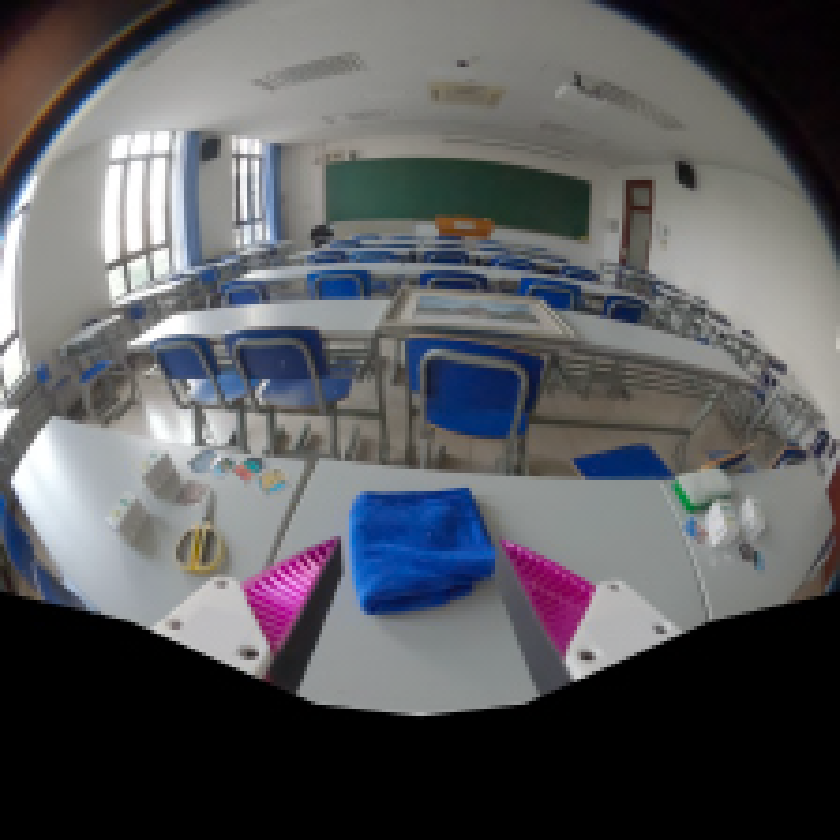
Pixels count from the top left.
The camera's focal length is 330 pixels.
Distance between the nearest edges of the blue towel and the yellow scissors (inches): 7
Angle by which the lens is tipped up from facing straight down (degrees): 54
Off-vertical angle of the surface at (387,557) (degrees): 79
